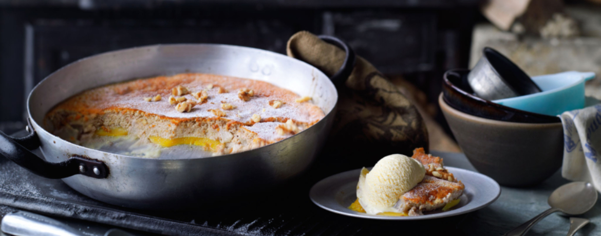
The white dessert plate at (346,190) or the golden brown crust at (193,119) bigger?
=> golden brown crust
